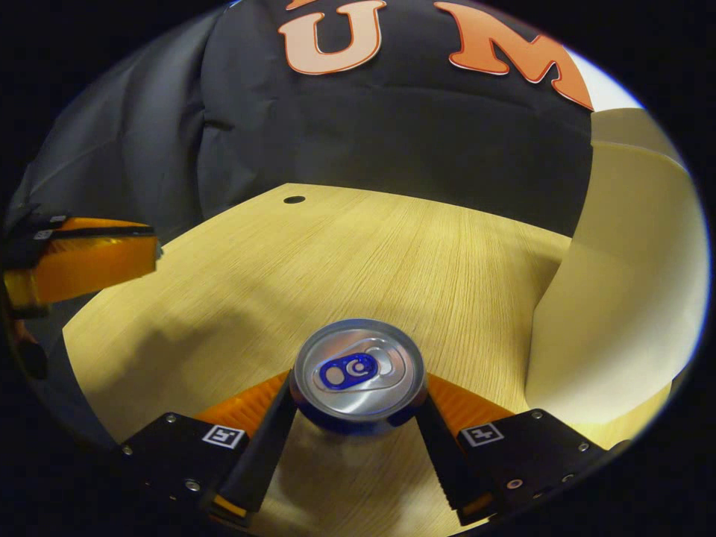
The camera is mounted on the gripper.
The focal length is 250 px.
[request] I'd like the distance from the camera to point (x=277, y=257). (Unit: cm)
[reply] Around 35.6 cm.
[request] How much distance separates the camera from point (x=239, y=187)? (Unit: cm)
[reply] It's 60.6 cm away.
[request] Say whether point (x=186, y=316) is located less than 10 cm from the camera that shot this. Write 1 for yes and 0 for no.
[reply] 0
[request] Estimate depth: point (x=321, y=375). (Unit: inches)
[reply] 3.9 in.
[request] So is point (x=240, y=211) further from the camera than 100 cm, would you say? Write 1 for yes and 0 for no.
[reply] 0
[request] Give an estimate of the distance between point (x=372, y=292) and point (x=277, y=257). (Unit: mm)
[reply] Estimated: 165 mm.
